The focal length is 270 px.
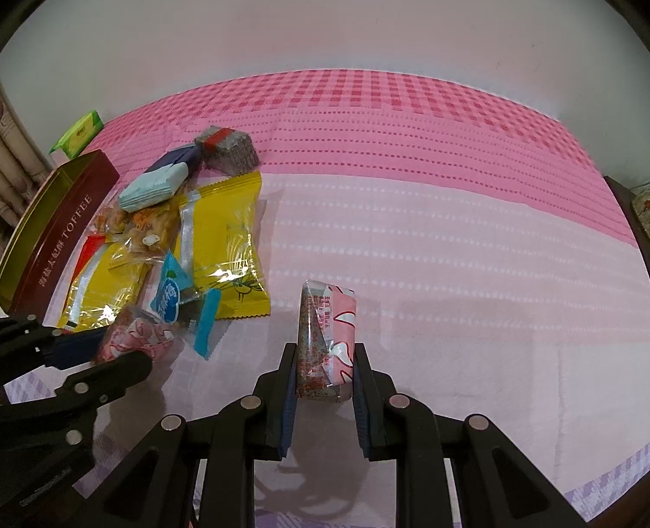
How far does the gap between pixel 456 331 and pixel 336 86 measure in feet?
1.134

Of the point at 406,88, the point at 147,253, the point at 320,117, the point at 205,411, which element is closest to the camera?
the point at 205,411

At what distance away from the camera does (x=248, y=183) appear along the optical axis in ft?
0.582

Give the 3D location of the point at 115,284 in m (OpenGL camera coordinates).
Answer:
(-0.151, -0.011, -0.148)

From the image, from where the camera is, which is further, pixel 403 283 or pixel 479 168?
pixel 479 168

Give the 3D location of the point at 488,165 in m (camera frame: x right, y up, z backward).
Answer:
(0.160, 0.100, -0.215)

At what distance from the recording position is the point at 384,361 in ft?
0.440

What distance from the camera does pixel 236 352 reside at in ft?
0.463

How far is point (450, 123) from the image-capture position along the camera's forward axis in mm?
256

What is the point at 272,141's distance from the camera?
246 mm

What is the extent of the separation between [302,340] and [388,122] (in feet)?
0.822

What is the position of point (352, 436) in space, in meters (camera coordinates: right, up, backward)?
(0.014, -0.087, -0.114)

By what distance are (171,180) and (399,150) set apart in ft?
0.647

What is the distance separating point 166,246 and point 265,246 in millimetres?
71

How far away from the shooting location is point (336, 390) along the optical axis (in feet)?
0.311

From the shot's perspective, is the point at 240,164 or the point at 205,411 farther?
the point at 240,164

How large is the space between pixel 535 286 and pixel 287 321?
17.7 centimetres

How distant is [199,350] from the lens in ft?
0.447

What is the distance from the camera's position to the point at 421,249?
0.556 ft

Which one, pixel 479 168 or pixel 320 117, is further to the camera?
pixel 320 117

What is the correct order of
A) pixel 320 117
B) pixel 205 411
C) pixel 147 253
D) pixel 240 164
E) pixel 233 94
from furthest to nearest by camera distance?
1. pixel 233 94
2. pixel 320 117
3. pixel 240 164
4. pixel 147 253
5. pixel 205 411

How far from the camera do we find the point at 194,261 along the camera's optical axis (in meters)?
0.157
